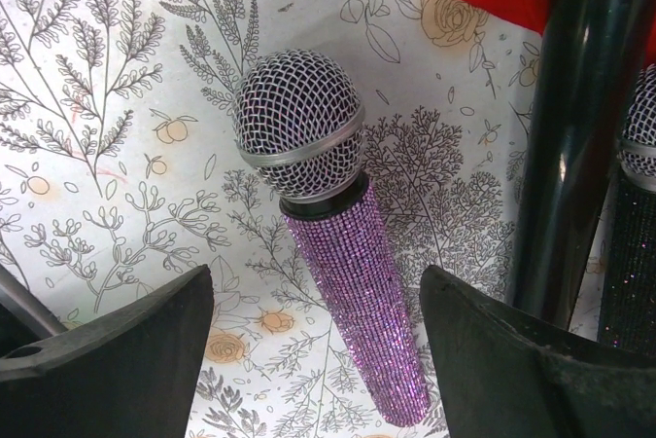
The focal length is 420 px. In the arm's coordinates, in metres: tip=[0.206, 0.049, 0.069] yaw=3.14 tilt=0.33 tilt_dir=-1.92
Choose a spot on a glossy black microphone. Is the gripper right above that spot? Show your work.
Glossy black microphone: pixel (601, 19)
Going straight down, the gripper lands at: (309, 232)
Offset right in the image ≈ 0.104 m
Offset up in the image ≈ 0.075 m
Image right, in the arm's axes = (cos(yaw), sin(yaw)) = (cos(3.14), sin(3.14)) = (-1.000, 0.002)
Image up, in the arm's axes = (-sin(yaw), cos(yaw)) = (-0.002, -1.000)
Move = offset right · image right + offset up · image up = 0.104 · (-1.000, 0.002) + 0.075 · (-0.002, -1.000) = (-0.104, -0.075) m
New position = tip + move = (0.206, 0.049) + (-0.104, -0.075) = (0.102, -0.026) m
Distance to move = √((-0.104)² + (-0.075)²) = 0.128 m
Lined up (within 0.02 m)? 0.128 ≥ 0.02, so no
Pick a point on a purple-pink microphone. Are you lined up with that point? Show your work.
Purple-pink microphone: pixel (297, 103)
Going straight down, the gripper lands at: (309, 232)
Offset right in the image ≈ -0.003 m
Offset up in the image ≈ 0.053 m
Image right, in the arm's axes = (cos(yaw), sin(yaw)) = (cos(3.14), sin(3.14)) = (-1.000, 0.002)
Image up, in the arm's axes = (-sin(yaw), cos(yaw)) = (-0.002, -1.000)
Move = offset right · image right + offset up · image up = -0.003 · (-1.000, 0.002) + 0.053 · (-0.002, -1.000) = (0.003, -0.053) m
New position = tip + move = (0.206, 0.049) + (0.003, -0.053) = (0.209, -0.004) m
Distance to move = √(0.003² + (-0.053)²) = 0.053 m
Lined up (within 0.02 m)? 0.053 ≥ 0.02, so no
